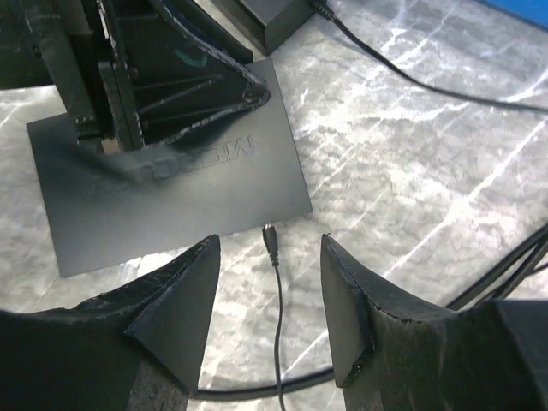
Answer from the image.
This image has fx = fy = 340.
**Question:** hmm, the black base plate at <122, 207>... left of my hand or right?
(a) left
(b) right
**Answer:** (a) left

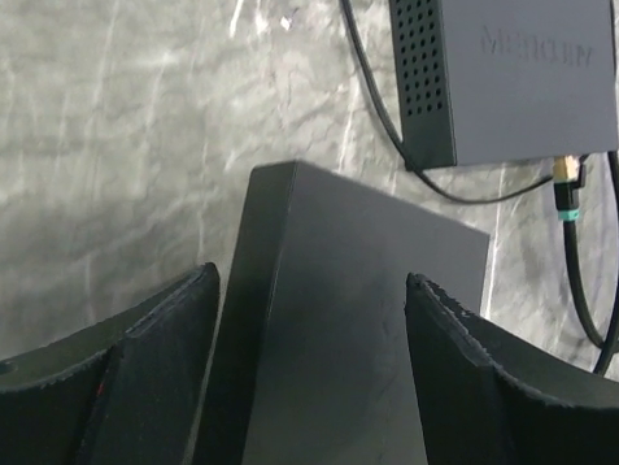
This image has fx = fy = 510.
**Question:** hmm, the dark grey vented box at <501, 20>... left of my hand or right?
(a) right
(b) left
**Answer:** (a) right

